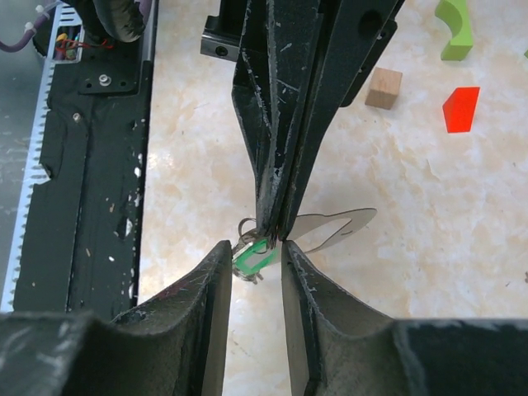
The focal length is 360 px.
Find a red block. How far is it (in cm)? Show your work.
Location: (459, 106)
Edge pixels: (453, 132), (464, 87)
Span in the image = sqrt((464 - 453)^2 + (132 - 87)^2) = 46 px
Real span ≈ 4.8 cm
Distance from the camera = focal length * real span / span in the image = 360 * 4.8 / 46 = 37.6 cm
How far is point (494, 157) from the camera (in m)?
0.384
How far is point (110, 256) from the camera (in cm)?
35.9
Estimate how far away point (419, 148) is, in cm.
38.9
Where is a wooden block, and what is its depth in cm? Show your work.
Location: (384, 88)
Edge pixels: (380, 107), (388, 70)
Span in the image = sqrt((388 - 380)^2 + (107 - 70)^2) = 38 px
Real span ≈ 4.0 cm
Distance from the camera = focal length * real span / span in the image = 360 * 4.0 / 38 = 37.9 cm
